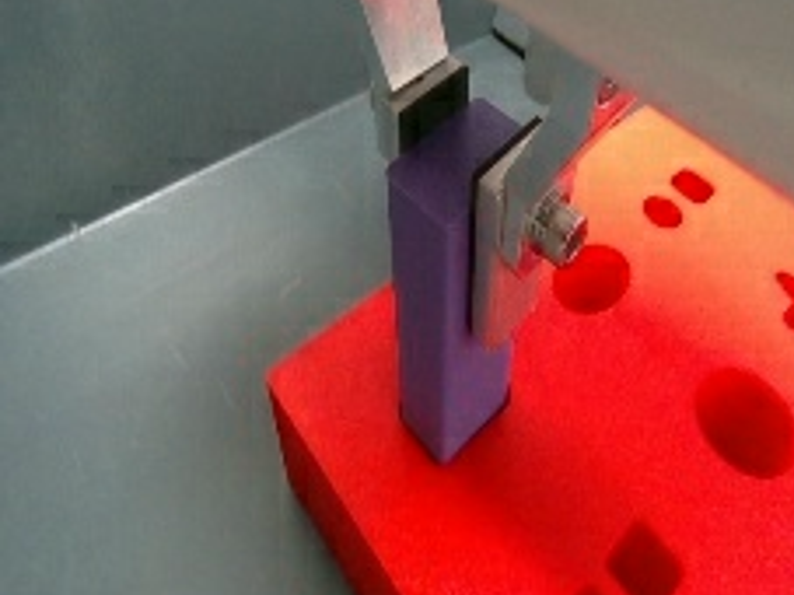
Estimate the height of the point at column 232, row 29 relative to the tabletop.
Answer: 1.9 in
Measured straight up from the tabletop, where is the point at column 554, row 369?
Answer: 1.9 in
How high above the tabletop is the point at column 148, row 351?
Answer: 0.0 in
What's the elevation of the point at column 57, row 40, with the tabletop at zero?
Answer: 2.5 in
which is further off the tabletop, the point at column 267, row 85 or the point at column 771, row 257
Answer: the point at column 771, row 257
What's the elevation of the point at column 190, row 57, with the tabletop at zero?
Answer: 1.7 in
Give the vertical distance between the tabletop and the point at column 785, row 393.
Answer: 1.9 in
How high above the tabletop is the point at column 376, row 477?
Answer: 1.9 in
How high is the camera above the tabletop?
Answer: 7.7 in
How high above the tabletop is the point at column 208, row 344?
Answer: 0.0 in
